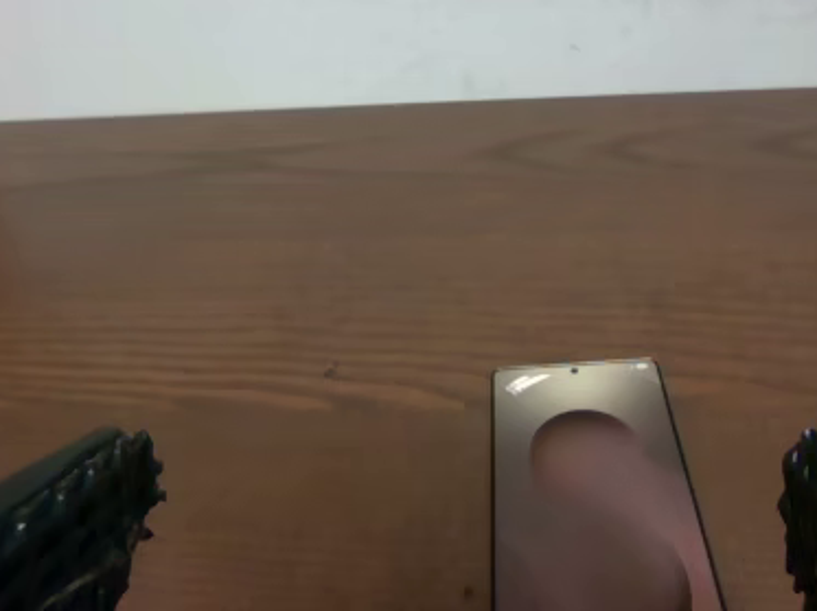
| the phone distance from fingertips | 8 in |
